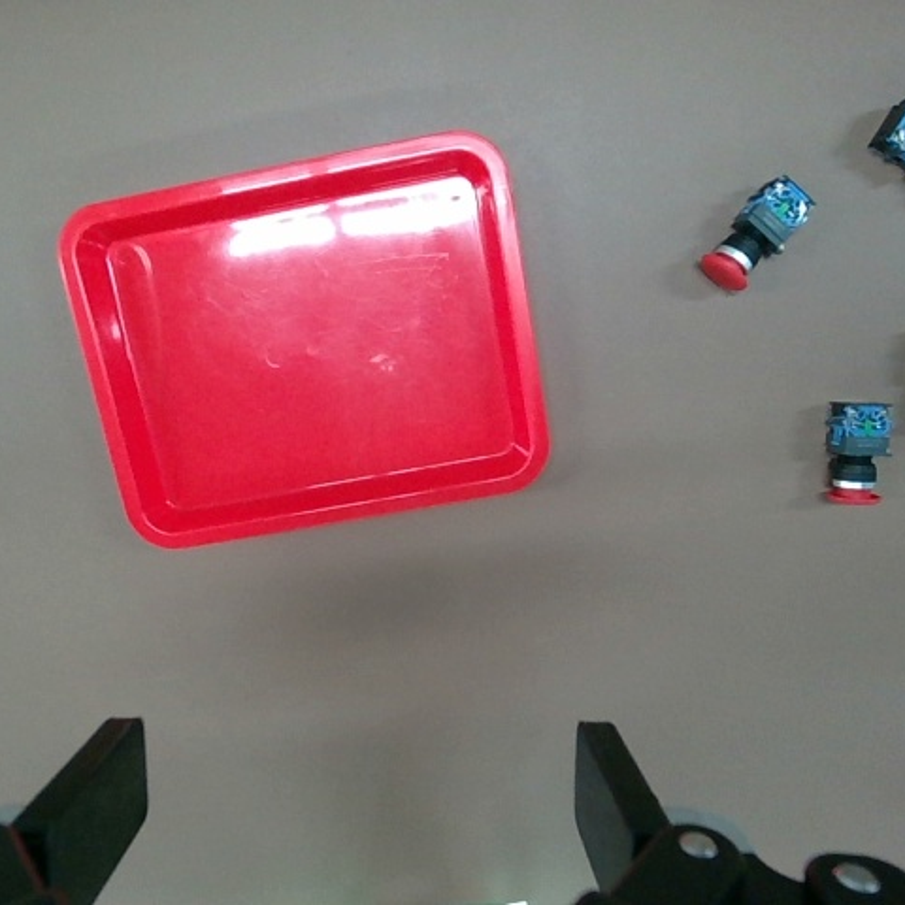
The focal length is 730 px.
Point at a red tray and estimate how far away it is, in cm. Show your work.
Pixel: (310, 334)
Edges: (94, 382), (526, 303)
Size in pixels = sqrt((526 - 94)**2 + (382 - 303)**2) = 439 px
Actual size ~ 32.8 cm
Depth = focal length * actual size / size in pixels = 730 * 32.8 / 439 = 54.5 cm
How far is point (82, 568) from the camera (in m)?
0.610
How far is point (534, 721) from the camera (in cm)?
62.9
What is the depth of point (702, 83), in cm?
52.5
